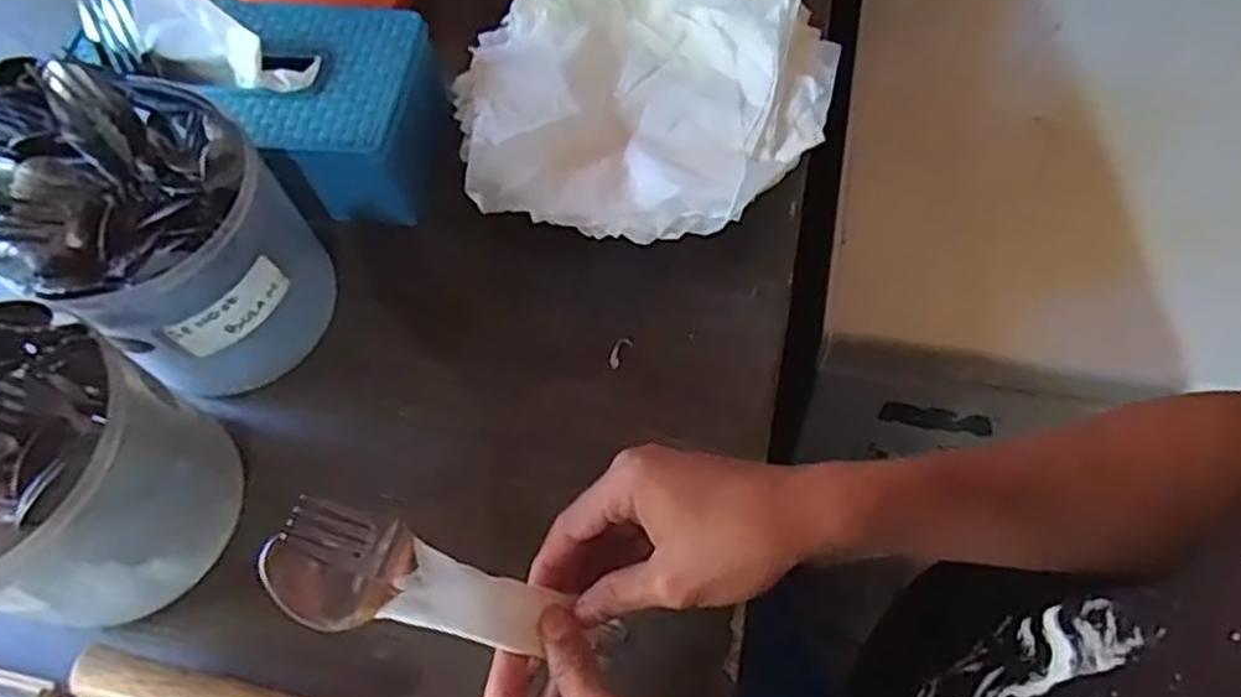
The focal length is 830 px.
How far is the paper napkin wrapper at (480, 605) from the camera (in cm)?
37.9
